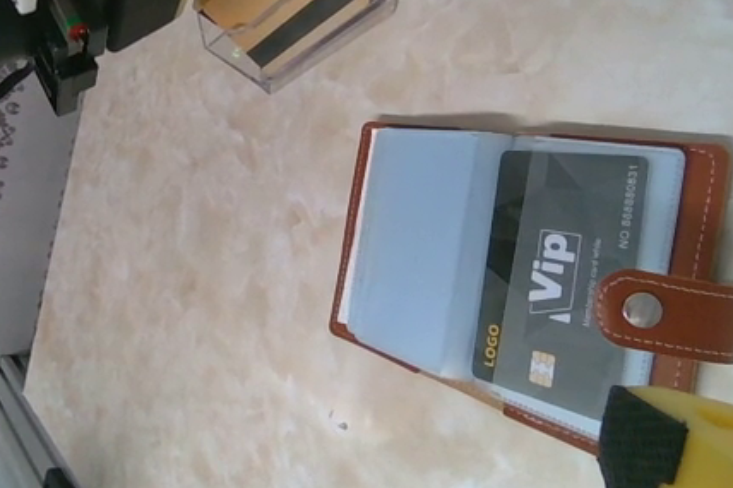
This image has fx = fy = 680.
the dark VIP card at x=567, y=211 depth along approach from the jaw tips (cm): 13
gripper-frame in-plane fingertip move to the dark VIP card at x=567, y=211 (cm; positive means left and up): (-10, -4)
